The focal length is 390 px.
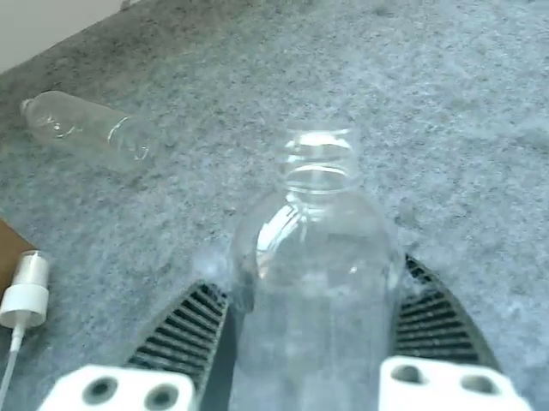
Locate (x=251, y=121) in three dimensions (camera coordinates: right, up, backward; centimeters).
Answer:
(-1.7, 6.3, -29.4)

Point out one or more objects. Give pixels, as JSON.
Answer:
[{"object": "clear open-necked bottle", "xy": [316, 283]}]

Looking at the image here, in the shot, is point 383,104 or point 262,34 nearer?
point 383,104

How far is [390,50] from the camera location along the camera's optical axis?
32.0 centimetres

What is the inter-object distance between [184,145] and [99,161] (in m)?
0.064

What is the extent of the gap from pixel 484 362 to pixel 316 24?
337 mm

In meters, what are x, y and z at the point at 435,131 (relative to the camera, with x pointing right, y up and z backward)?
(0.111, 0.050, -0.266)

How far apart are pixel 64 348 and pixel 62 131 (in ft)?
0.551

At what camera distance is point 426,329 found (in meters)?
0.094

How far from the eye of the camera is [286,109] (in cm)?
29.6

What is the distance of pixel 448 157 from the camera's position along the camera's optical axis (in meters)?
0.252

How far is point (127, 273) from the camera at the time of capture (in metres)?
0.233

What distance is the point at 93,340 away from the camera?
8.33 inches

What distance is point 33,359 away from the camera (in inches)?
8.25

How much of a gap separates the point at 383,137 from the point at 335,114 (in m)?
0.040

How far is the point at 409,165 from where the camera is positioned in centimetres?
25.2

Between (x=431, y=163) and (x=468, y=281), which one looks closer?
(x=468, y=281)

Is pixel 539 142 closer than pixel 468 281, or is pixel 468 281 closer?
pixel 468 281
